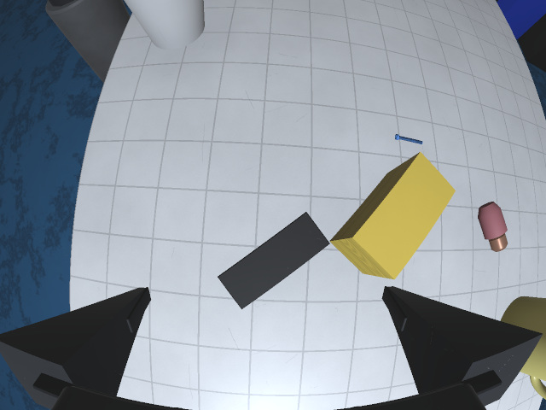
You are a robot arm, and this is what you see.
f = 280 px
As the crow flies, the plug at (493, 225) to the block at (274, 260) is 177 mm.
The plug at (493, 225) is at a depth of 176 mm.
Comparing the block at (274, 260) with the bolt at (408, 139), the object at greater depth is the bolt.
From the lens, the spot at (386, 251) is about 139 mm away.
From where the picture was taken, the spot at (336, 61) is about 212 mm away.
